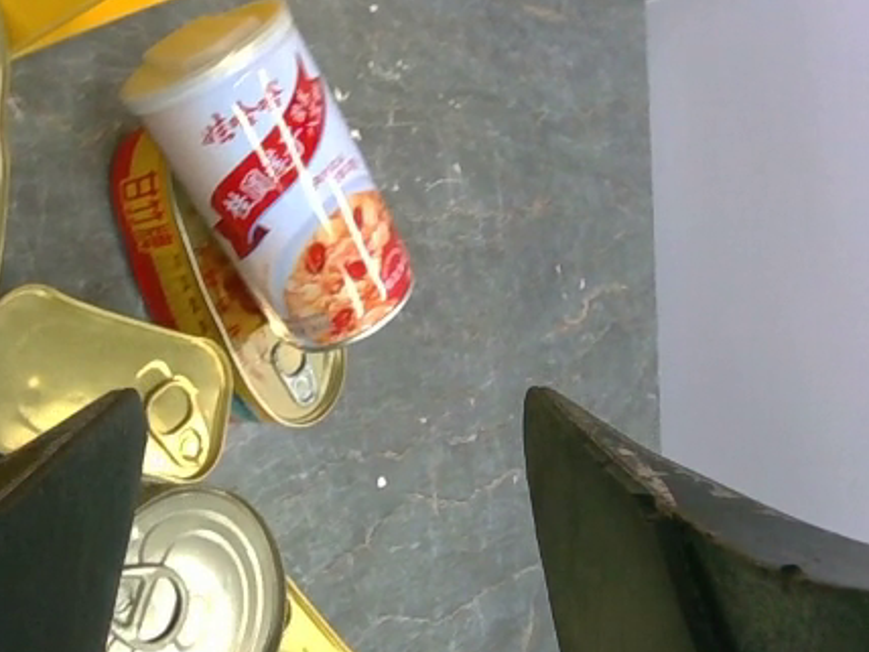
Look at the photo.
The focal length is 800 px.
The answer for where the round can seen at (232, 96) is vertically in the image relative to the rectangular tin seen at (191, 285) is up.
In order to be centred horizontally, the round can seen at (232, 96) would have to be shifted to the right.
